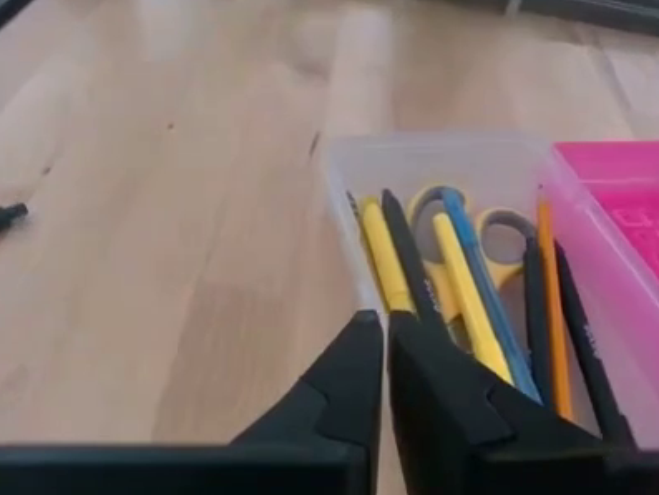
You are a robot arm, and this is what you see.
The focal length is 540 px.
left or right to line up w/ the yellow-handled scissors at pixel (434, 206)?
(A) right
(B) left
A
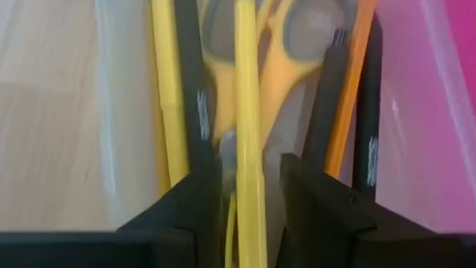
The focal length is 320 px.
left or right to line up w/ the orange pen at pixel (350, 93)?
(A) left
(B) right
B
